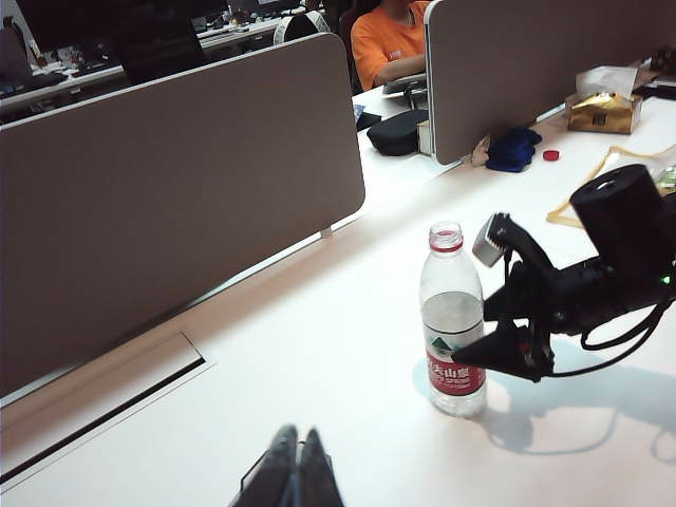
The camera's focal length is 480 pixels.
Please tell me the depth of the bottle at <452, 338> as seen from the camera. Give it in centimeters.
46 cm
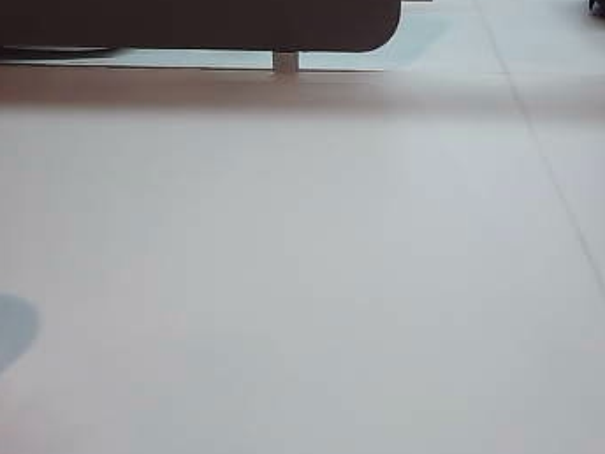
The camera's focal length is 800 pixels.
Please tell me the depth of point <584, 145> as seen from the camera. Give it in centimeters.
58 cm
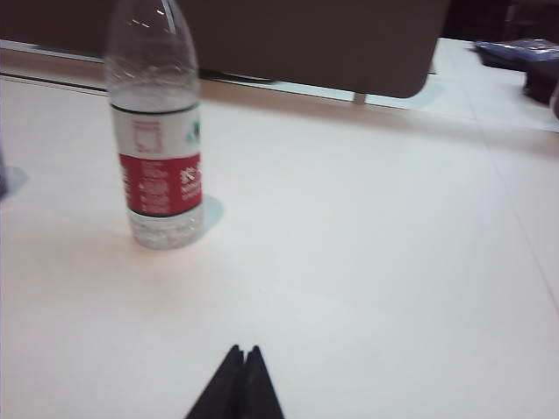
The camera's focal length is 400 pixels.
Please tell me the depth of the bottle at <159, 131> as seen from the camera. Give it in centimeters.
29 cm
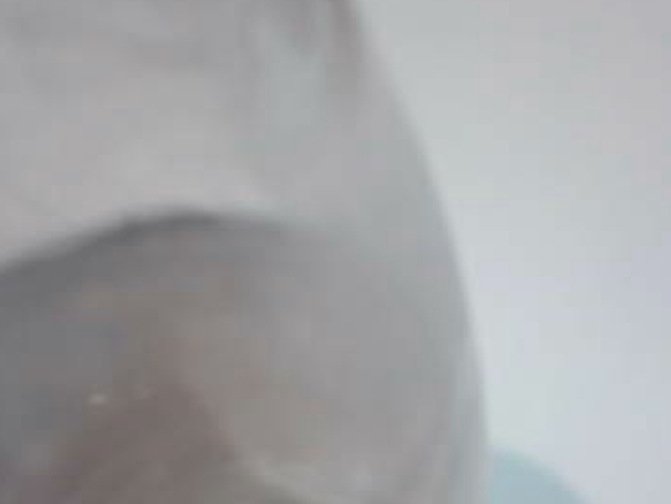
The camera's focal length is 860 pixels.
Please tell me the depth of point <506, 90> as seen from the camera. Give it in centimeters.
28 cm
